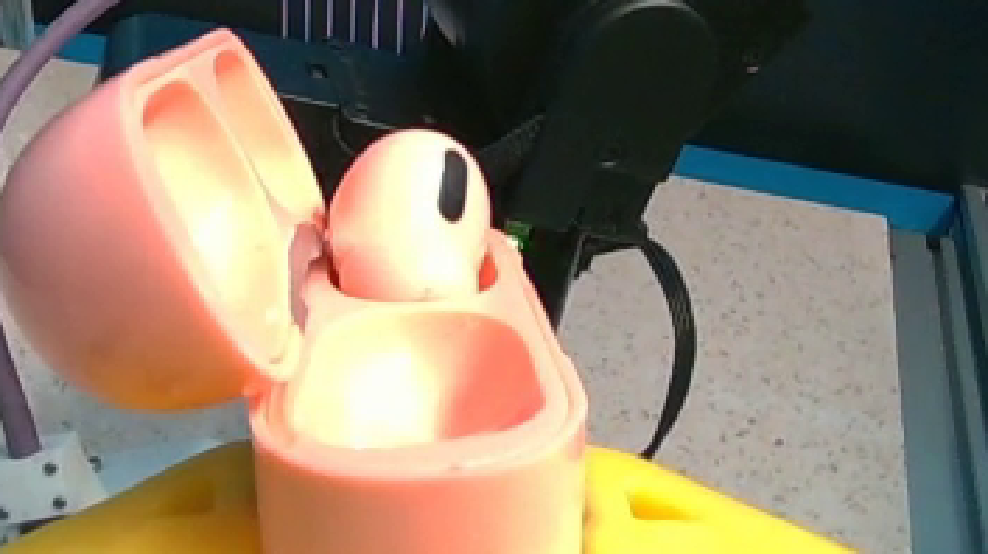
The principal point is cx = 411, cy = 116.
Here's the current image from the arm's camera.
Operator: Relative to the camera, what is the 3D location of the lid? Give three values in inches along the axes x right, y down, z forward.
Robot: -0.6, 0.2, 2.3
